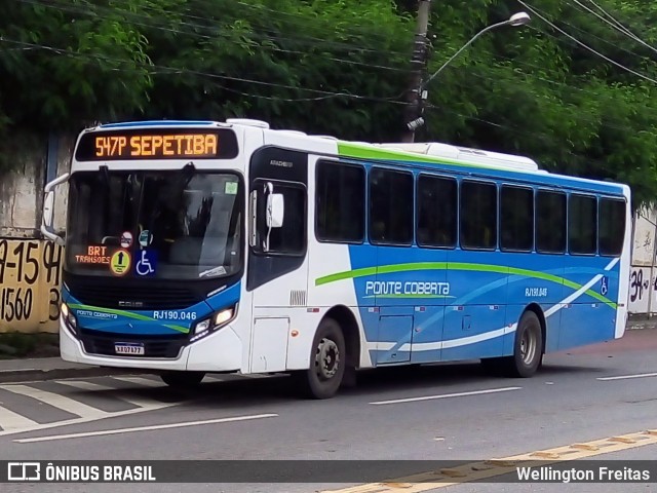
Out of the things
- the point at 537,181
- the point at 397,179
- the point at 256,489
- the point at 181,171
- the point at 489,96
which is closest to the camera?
the point at 256,489

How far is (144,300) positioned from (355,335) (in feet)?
10.2

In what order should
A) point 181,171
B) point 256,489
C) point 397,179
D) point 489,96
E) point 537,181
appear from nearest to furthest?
1. point 256,489
2. point 181,171
3. point 397,179
4. point 537,181
5. point 489,96

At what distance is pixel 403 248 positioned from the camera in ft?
55.6

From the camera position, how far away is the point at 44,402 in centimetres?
1444

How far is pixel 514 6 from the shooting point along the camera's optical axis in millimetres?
32094

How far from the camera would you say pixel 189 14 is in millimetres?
21859

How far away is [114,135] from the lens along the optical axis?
48.5 ft

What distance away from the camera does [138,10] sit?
67.9ft

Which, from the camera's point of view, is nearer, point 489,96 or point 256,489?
point 256,489

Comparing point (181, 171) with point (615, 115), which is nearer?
point (181, 171)

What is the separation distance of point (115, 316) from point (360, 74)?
456 inches

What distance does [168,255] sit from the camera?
46.6 ft

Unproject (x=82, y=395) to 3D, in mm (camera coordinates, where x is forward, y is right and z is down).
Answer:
(15211, -2991, 1817)

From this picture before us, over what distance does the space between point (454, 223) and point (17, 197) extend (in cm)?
763

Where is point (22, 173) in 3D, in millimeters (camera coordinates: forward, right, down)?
(20938, -5132, -1229)

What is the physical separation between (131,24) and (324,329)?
7.43 meters

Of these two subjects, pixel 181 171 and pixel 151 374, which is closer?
pixel 181 171

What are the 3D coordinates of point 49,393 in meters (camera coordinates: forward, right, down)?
(15.32, -3.42, 1.81)

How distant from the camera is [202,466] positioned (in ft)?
33.9

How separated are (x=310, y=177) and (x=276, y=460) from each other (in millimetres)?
5196

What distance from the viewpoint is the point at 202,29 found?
2170 cm

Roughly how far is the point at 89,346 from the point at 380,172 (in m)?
4.53
